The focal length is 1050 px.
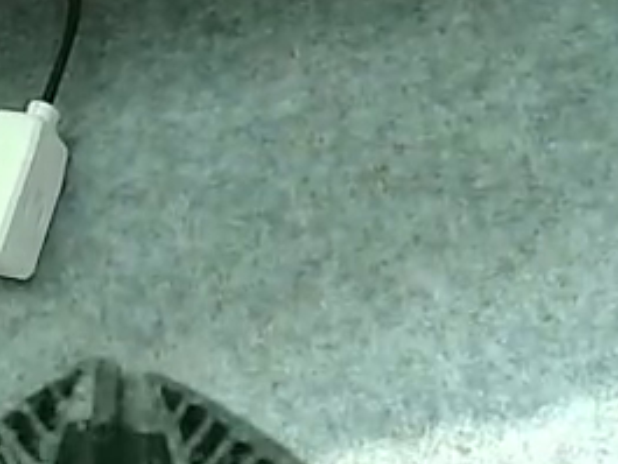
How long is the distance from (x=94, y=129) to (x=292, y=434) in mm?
123

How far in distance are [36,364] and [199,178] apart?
0.08 m

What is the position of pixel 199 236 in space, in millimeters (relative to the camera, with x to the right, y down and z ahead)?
(-35, 2, 337)

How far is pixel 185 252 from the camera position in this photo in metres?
0.34

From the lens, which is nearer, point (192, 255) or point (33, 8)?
point (192, 255)

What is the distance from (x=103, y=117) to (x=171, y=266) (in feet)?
0.20

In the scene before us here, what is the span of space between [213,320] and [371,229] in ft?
0.19

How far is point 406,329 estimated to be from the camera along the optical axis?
32.3cm

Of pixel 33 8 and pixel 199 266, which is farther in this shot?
pixel 33 8

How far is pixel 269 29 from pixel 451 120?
70 mm

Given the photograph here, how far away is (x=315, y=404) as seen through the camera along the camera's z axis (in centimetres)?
31.6

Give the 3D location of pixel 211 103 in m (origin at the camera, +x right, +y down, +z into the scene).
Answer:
(-0.033, -0.044, 0.354)

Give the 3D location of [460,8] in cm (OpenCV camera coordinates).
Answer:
(5.1, -7.6, 36.0)

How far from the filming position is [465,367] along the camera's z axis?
31.8 cm

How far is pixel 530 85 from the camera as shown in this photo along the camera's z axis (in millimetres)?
349

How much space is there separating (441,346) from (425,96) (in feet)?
0.27

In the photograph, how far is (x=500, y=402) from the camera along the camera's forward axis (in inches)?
12.39

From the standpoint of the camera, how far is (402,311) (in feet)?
1.07

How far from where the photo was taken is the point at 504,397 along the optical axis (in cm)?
31.5

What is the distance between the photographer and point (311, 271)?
331mm
